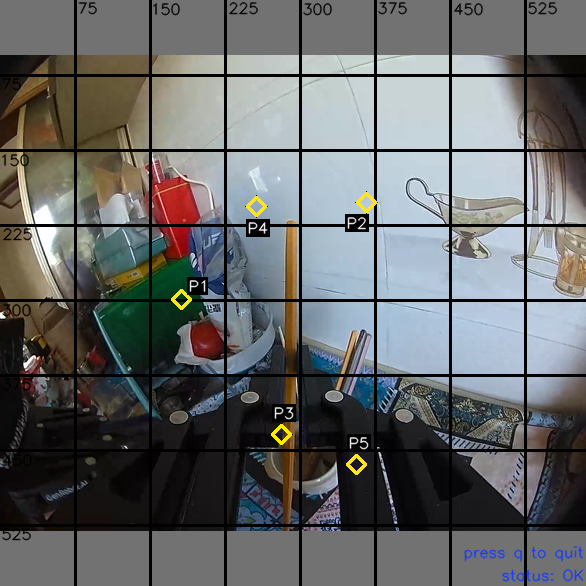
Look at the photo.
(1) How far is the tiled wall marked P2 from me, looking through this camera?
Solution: 9.0 inches.
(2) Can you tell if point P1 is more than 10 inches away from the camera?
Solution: Yes.
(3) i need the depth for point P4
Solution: 13.9 inches.
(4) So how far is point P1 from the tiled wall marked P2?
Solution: 17.1 inches.
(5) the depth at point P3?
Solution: 2.7 inches.
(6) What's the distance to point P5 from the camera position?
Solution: 1.8 inches.
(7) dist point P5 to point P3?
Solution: 1.2 inches.
